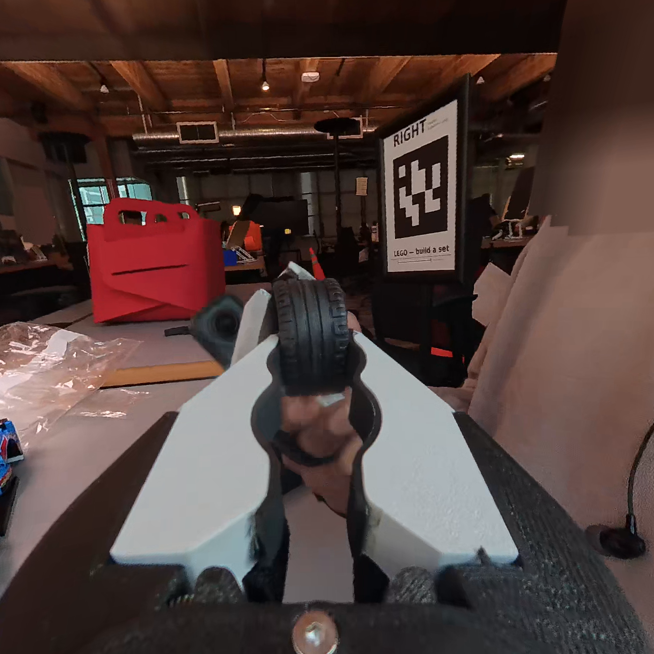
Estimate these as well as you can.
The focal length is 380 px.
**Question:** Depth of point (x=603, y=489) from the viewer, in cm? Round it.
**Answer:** Close to 18 cm.

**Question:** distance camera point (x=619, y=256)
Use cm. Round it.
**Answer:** Close to 23 cm.

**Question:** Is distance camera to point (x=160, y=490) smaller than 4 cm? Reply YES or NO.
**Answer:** NO

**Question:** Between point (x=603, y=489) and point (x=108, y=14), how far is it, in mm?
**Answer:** Somewhere around 4562 mm.

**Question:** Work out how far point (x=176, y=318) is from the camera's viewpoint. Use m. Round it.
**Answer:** Its depth is about 1.06 m.

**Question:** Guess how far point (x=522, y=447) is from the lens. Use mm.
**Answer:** The camera is 232 mm from point (x=522, y=447).

